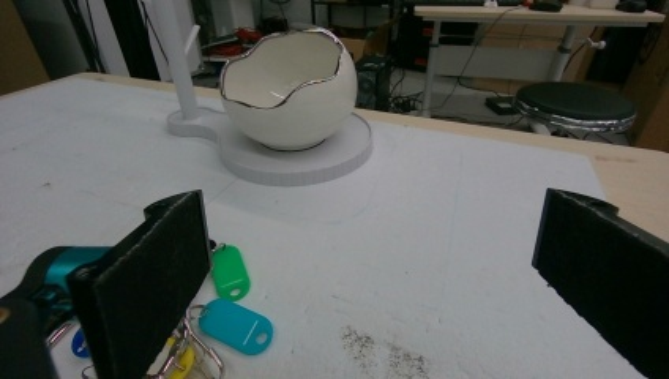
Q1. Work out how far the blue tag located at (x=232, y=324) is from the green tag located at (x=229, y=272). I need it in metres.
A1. About 0.041 m.

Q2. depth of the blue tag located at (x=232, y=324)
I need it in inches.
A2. About 7.6 in.

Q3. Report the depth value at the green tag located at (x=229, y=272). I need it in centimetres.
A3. About 22.6 cm.

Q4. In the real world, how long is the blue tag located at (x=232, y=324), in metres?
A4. About 0.044 m.

